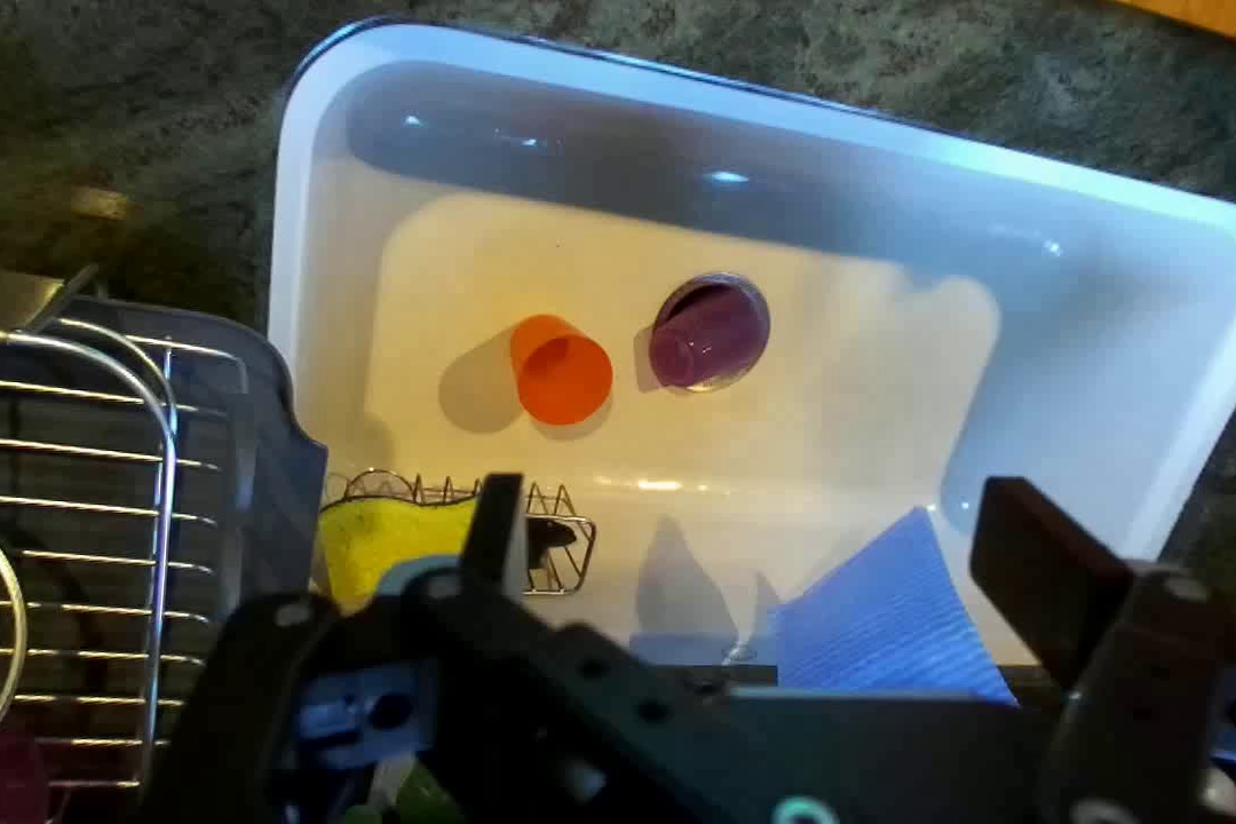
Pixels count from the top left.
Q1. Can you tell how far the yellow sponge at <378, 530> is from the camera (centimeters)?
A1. 57.1 cm.

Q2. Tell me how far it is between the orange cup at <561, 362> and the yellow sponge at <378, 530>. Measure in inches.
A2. 7.6 in.

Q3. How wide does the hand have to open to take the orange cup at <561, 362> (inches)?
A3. 3.0 in.

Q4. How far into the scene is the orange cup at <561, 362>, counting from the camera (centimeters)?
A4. 65.9 cm.

